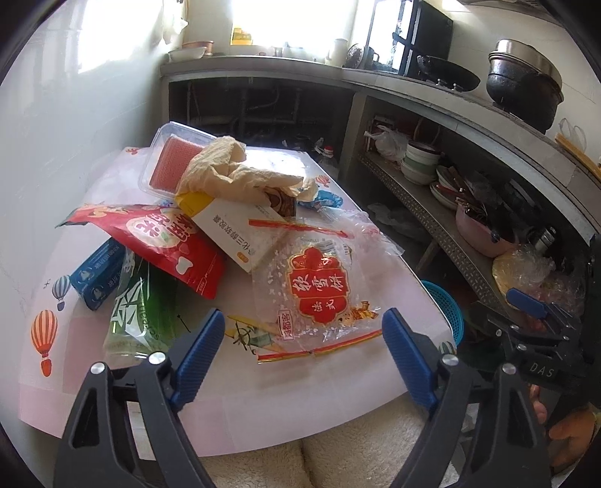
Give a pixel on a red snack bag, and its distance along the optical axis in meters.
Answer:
(165, 240), 0.190 meters

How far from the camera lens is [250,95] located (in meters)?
1.208

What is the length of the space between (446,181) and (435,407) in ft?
2.888

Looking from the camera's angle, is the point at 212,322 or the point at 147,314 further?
the point at 147,314

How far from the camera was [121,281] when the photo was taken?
0.165 metres

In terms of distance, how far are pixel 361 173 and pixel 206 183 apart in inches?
44.04

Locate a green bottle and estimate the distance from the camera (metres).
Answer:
(143, 312), 0.141 metres

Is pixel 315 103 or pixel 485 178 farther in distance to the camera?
pixel 315 103

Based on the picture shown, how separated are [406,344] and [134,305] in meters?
0.183

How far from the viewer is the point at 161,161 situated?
27.1 centimetres

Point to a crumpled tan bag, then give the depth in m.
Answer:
(233,173), 0.222 m

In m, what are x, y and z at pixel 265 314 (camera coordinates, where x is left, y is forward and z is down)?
(0.031, 0.199, 0.055)

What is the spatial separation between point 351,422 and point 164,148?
40.3 centimetres

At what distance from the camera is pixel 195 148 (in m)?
0.289

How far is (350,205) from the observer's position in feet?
1.400

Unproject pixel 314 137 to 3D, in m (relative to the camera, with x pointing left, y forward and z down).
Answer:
(-0.100, 1.422, -0.772)

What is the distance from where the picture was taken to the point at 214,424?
14.5cm

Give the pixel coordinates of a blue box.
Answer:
(98, 274)

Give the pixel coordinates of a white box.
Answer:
(240,233)

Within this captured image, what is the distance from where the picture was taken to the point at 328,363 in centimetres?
20.5

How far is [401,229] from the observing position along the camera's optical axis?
1183 millimetres

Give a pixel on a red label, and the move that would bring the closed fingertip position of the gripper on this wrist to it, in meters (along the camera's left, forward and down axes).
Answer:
(316, 291), offset (-0.016, 0.091, 0.003)

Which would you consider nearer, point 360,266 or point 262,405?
point 262,405
